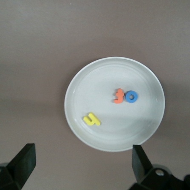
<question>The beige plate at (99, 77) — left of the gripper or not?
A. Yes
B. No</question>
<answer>B. No</answer>
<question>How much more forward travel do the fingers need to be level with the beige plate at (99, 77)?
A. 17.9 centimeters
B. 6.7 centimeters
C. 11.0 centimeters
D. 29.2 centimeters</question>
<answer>A. 17.9 centimeters</answer>
